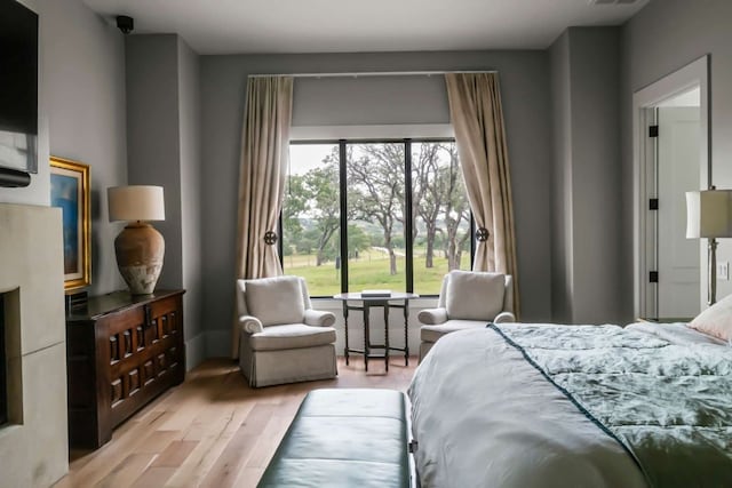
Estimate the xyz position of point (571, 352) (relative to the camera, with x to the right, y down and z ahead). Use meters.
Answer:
(0.76, 0.40, 2.15)

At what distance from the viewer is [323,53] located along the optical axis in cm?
561

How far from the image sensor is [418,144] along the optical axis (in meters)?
5.80

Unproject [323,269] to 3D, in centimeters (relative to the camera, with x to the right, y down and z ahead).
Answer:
(-43, 25, 585)

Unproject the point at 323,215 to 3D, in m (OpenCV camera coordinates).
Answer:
(-0.43, -0.29, 5.86)

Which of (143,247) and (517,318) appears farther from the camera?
(517,318)

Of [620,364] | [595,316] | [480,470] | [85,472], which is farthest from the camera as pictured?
[595,316]

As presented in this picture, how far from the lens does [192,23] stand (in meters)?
4.77

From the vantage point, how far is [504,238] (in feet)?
18.1

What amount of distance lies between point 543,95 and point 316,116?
2.21m

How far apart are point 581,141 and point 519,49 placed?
1.19 metres

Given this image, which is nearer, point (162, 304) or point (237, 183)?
point (162, 304)

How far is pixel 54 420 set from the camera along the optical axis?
2961mm

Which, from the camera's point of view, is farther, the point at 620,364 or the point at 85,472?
the point at 85,472

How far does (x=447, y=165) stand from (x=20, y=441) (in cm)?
431

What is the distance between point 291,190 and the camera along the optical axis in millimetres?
5855

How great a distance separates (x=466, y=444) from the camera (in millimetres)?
1617

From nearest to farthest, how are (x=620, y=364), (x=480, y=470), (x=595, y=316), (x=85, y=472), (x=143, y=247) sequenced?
(x=480, y=470) < (x=620, y=364) < (x=85, y=472) < (x=143, y=247) < (x=595, y=316)

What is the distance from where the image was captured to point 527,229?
566 cm

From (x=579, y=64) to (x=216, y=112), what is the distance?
11.0ft

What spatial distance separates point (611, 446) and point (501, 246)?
14.0ft

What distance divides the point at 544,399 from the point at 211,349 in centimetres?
461

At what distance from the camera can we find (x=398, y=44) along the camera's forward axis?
17.6ft
